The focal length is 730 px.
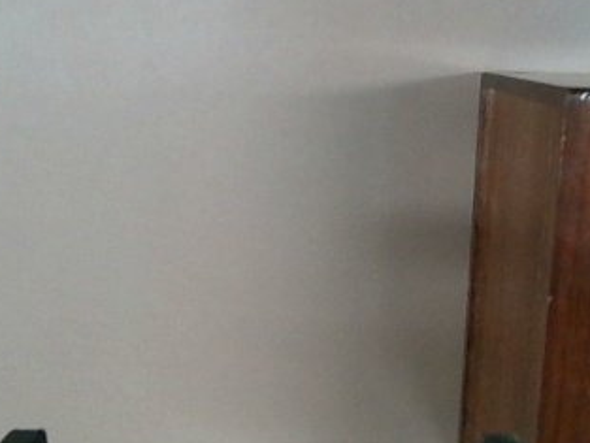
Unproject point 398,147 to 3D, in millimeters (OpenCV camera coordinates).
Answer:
(84, -60, 590)

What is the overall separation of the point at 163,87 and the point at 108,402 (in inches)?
11.10

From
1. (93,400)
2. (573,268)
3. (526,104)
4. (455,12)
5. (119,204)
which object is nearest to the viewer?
(573,268)

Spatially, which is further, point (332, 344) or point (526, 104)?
point (332, 344)

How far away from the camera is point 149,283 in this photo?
0.626 metres

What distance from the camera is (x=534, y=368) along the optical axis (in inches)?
16.63

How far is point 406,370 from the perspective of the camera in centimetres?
63.5

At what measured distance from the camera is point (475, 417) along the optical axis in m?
0.574

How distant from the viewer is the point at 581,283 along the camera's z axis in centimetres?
39.3

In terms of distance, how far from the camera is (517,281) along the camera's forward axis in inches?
18.20

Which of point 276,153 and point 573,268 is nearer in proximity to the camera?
point 573,268

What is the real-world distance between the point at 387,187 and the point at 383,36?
4.77 inches

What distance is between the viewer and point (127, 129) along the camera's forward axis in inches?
23.51

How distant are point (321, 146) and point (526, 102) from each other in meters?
0.192

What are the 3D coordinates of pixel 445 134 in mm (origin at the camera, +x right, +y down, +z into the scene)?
(122, -70, 586)

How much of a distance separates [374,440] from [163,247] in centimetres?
25.2

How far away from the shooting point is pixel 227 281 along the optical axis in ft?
2.044

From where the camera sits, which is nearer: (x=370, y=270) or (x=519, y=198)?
(x=519, y=198)

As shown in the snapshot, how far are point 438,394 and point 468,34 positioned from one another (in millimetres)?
307

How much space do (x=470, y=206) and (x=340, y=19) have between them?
0.605ft

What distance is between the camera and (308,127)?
59.0 cm

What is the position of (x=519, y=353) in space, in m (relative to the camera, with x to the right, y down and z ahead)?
(0.140, 0.082, 0.455)

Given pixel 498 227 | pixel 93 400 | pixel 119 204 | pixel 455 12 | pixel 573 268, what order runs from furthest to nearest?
pixel 93 400 → pixel 119 204 → pixel 455 12 → pixel 498 227 → pixel 573 268
